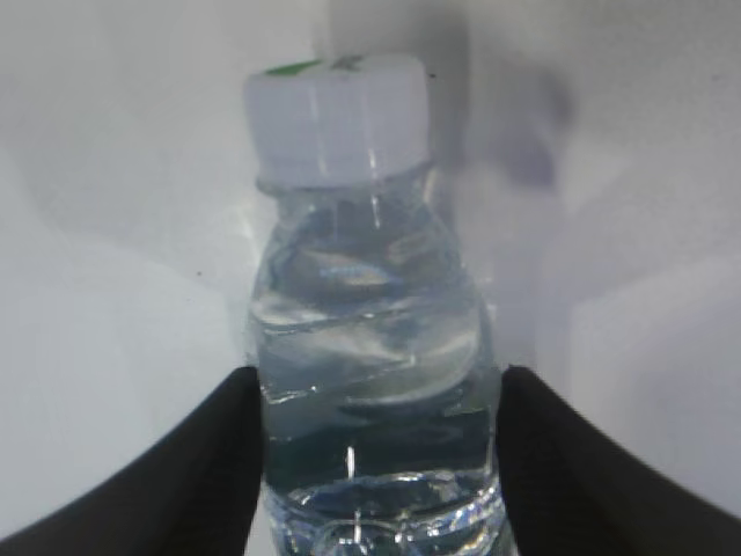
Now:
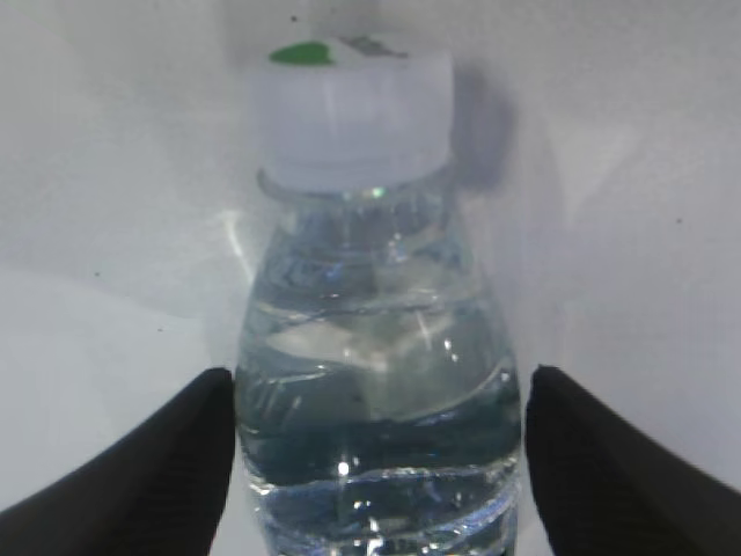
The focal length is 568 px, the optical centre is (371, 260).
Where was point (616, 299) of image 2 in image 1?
[666, 364]
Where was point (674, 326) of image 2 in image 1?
[716, 397]
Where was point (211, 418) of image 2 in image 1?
on the gripper
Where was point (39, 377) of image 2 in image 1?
[102, 362]
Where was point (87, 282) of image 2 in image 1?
[169, 279]
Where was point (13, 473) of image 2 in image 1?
[52, 452]
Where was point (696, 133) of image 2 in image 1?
out of view
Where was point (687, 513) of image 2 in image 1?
on the gripper
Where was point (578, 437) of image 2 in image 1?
on the gripper
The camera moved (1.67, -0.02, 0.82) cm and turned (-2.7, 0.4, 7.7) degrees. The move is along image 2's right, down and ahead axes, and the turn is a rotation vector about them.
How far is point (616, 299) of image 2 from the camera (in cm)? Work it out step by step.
Same point in image 1: (666, 364)
Lens distortion: small
Corrected for the turn = (666, 364) rotated by (2.7, -0.4, -7.7) degrees = (669, 297)
Parallax in x = 669 - 616 = 53 px
Pixels from centre = 669 - 371 = 298 px
Depth = (focal length * move right - pixels from centre * move ahead) / parallax = (568 * 1.67 - 298 * 0.82) / 53 = (948.56 - 244.36) / 53 = 704.2 / 53 = 13.3 cm
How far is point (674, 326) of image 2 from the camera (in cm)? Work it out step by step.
Same point in image 1: (716, 397)
Lens distortion: small
Corrected for the turn = (716, 397) rotated by (2.7, -0.4, -7.7) degrees = (721, 322)
Parallax in x = 721 - 674 = 47 px
Pixels from centre = 721 - 371 = 350 px
Depth = (focal length * move right - pixels from centre * move ahead) / parallax = (568 * 1.67 - 350 * 0.82) / 47 = (948.56 - 287) / 47 = 661.56 / 47 = 14.1 cm
